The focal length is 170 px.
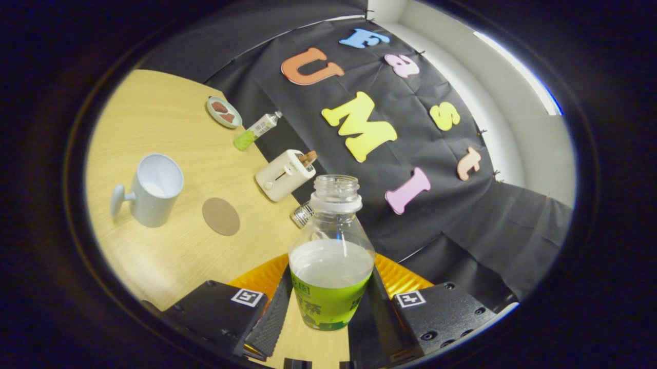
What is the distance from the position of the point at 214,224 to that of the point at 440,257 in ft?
3.477

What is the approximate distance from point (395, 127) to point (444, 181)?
0.464m

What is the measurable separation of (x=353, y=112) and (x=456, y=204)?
2.966 feet

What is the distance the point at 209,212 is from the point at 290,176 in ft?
0.904

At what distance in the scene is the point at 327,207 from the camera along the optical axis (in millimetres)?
99

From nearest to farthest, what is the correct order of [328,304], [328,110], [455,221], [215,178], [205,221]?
[328,304] → [205,221] → [215,178] → [328,110] → [455,221]

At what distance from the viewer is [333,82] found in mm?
675

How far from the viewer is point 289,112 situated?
69.5 centimetres

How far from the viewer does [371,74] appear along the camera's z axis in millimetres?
671

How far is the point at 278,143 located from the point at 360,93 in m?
0.501

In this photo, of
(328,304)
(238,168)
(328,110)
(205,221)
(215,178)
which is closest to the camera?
(328,304)

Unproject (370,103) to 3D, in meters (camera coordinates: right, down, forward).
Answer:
(0.191, -0.491, 0.722)

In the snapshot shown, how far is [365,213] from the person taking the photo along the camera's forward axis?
0.831m

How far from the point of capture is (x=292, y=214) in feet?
1.919

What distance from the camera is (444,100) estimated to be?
68.6 cm

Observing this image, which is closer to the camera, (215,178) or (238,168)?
(215,178)

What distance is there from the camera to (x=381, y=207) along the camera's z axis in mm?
826

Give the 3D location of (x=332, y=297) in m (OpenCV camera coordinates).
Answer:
(0.000, 0.087, 0.089)

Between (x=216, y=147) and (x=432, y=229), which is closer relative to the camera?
(x=216, y=147)

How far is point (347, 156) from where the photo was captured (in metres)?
0.771

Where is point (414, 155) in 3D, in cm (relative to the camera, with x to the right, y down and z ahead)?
(42.9, -19.5, 77.7)

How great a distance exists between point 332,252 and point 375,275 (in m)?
0.037

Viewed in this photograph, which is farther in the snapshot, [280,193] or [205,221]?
[280,193]
